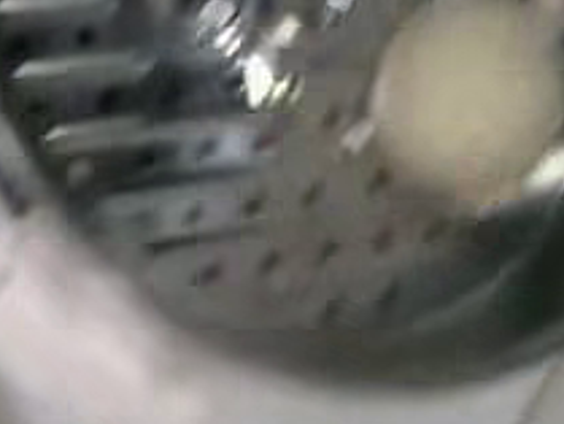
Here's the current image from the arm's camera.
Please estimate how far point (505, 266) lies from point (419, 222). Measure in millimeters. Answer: 37 mm
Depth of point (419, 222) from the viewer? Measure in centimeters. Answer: 36.9 cm
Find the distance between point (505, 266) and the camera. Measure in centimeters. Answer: 35.8 cm
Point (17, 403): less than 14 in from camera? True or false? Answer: false
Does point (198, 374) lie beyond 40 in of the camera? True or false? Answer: false
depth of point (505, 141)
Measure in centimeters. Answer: 33.8 cm
